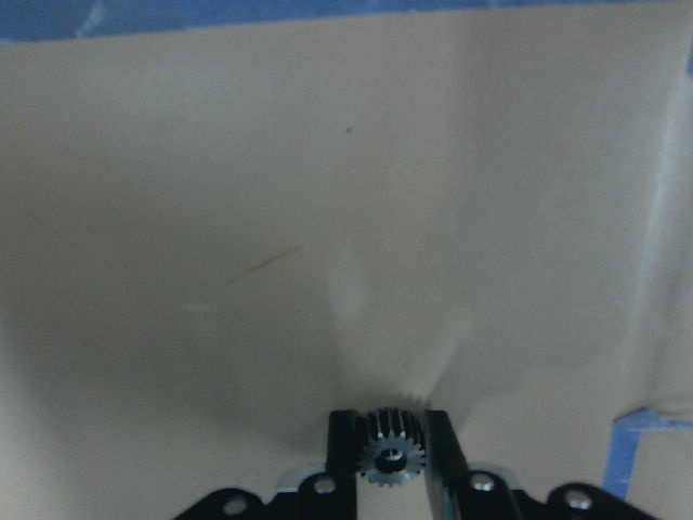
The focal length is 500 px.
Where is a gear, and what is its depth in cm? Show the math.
Location: (395, 425)
Edges: (364, 447), (422, 447)
Apparent size = 422 - 364 = 58 px
Physical size ~ 1.6 cm
Depth = focal length * physical size / apparent size = 500 * 1.6 / 58 = 13.8 cm
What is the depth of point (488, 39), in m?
0.114
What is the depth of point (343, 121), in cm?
12.0
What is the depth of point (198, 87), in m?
0.115
